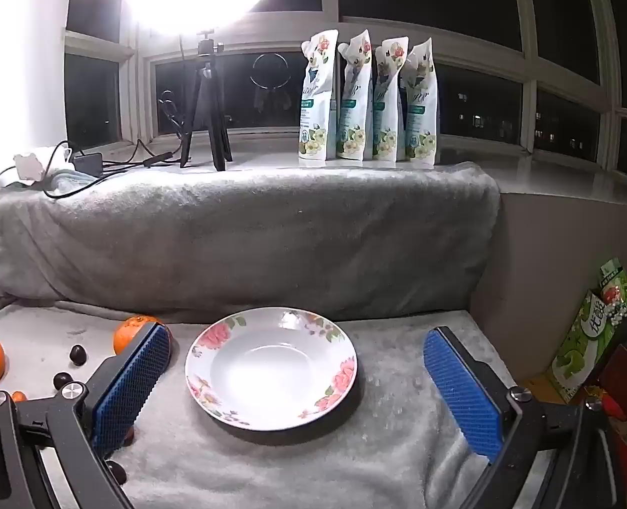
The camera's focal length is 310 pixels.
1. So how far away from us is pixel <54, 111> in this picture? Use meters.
0.476 meters.
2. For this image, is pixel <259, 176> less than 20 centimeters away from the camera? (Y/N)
N.
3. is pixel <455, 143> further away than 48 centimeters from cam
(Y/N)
Y.
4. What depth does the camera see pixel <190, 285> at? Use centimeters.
36.4 centimeters.
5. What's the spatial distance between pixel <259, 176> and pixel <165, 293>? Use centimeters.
19.6 centimeters.
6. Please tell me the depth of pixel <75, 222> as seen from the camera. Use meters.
0.316 meters.
